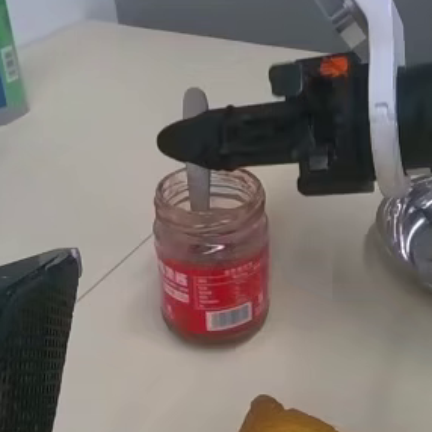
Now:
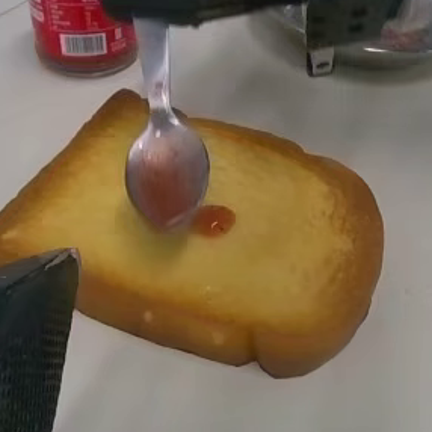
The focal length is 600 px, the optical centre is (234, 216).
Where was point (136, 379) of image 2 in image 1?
out of view
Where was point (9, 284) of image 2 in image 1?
on the gripper
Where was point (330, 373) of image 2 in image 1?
out of view
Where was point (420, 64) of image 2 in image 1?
out of view
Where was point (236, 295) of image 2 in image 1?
out of view
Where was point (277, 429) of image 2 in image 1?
out of view
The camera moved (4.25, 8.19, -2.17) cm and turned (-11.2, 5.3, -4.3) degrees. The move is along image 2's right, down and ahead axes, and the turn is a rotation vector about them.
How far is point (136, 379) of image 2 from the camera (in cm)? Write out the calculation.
Same point in image 1: out of view, so can't triangulate
Depth ≈ 20.6 cm
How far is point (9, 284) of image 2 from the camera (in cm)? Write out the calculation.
Same point in image 1: it moves with the camera, so can't triangulate
Depth ≈ 7.8 cm
